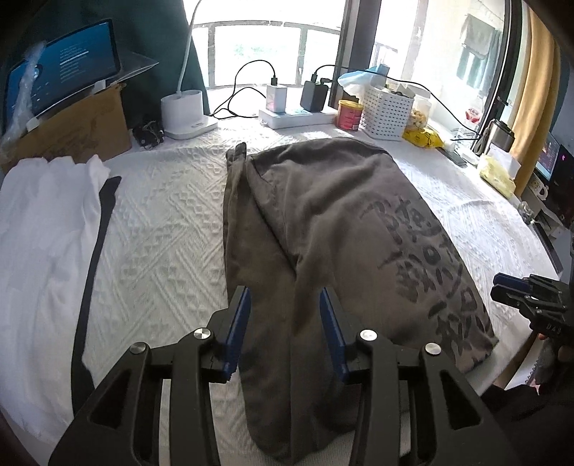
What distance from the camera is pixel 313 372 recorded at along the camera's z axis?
0.11m

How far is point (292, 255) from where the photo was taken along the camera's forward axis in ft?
0.57

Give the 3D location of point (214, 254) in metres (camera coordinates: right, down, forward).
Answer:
(-0.063, 0.016, 0.189)

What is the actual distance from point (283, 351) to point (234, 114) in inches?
18.06

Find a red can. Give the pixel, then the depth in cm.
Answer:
(350, 115), 39.6 cm

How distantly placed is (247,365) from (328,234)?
11.9 cm

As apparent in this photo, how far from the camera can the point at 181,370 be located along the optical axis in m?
0.06

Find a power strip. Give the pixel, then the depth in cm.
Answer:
[287,117], 37.8 cm

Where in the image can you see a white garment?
(43,233)

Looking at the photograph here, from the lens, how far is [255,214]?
8.15 inches

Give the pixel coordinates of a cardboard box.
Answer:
(72, 136)

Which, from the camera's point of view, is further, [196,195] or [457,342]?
[196,195]

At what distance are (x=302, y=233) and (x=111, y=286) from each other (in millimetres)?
181

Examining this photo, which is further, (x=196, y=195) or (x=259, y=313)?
(x=196, y=195)

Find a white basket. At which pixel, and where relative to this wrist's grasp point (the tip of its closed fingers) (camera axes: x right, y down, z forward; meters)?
[387, 113], offset (0.211, -0.289, 0.238)

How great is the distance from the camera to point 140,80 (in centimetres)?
26.5

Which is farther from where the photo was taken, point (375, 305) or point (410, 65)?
point (410, 65)

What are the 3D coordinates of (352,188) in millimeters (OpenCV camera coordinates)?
(78, -56, 247)

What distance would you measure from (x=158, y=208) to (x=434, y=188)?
0.41 meters

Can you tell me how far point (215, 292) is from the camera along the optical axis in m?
0.17

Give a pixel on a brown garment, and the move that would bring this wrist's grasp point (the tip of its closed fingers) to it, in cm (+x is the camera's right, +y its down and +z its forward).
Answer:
(323, 229), offset (3.2, -4.1, 5.3)

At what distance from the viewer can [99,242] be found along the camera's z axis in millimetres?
172

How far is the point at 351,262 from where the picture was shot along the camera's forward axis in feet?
0.56
